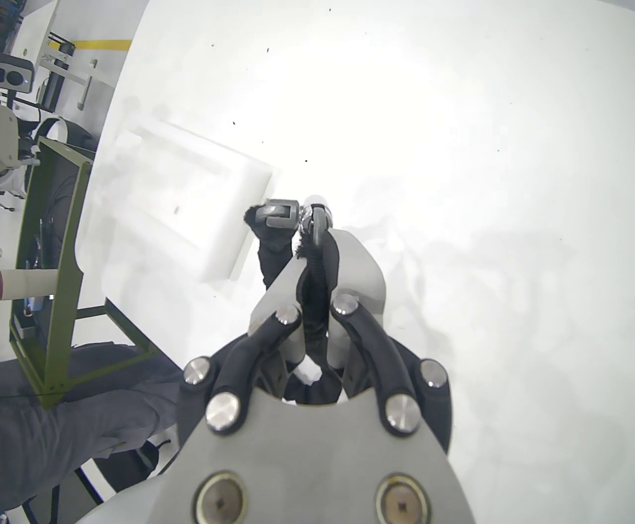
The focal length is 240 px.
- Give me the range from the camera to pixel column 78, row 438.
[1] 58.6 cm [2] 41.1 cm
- 1
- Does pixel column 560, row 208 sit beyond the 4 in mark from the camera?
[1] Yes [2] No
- 1
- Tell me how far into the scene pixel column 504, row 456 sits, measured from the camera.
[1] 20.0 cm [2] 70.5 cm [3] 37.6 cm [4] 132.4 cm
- 1
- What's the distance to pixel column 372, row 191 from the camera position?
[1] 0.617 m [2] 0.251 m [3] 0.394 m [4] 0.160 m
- 2
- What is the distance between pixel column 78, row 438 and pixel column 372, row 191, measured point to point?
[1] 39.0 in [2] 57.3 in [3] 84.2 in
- 1
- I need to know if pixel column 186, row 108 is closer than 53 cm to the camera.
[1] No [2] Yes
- 2
